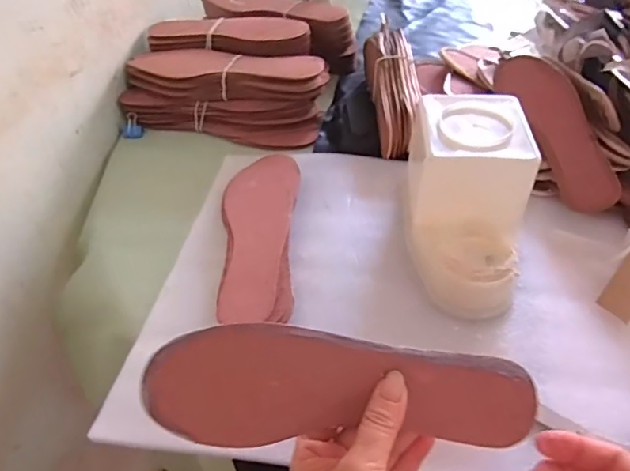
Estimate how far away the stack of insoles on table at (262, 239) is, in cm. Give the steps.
Edge pixels: (264, 157), (255, 323)
Actual size ≈ 17.0 cm
Size in pixels = √((264 - 255)² + (323 - 157)²) = 166 px
Focal length ≈ 510 px
Distance from the camera = focal length × actual size / size in pixels = 510 × 17.0 / 166 = 52.2 cm
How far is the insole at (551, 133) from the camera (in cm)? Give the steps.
Edge pixels: (514, 57), (607, 209)
Actual size ≈ 19.8 cm
Size in pixels = √((607 - 514)² + (209 - 57)²) = 178 px
Distance from the camera = focal length × actual size / size in pixels = 510 × 19.8 / 178 = 56.7 cm
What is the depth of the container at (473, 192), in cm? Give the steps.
Edge pixels: (484, 95), (460, 318)
Actual size ≈ 20.8 cm
Size in pixels = √((484 - 460)² + (318 - 95)²) = 224 px
Distance from the camera = focal length × actual size / size in pixels = 510 × 20.8 / 224 = 47.4 cm
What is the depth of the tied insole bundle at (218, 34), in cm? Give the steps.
Edge pixels: (147, 36), (310, 36)
Actual size ≈ 23.2 cm
Size in pixels = 310 - 147 = 163 px
Distance from the camera = focal length × actual size / size in pixels = 510 × 23.2 / 163 = 72.6 cm
